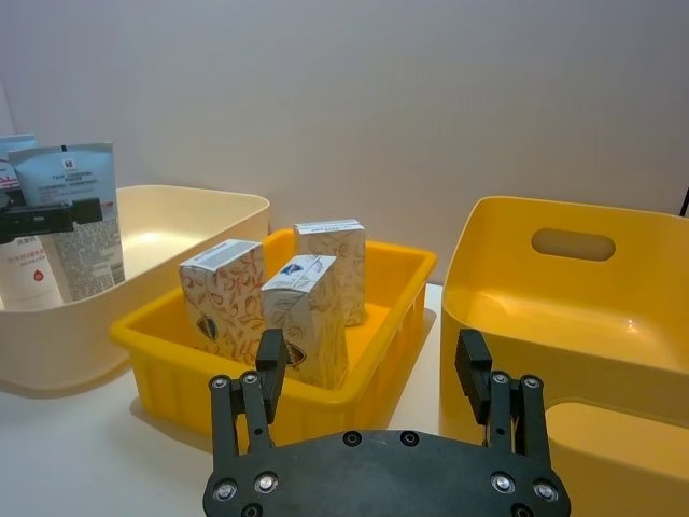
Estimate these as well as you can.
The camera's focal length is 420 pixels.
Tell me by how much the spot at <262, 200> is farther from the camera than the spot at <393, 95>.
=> 10.4 centimeters
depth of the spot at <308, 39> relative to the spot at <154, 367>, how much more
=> 20.0 centimeters
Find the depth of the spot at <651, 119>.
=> 38.4 centimeters
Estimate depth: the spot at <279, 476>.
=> 10.6 centimeters
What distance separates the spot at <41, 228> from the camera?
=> 30.3 centimeters
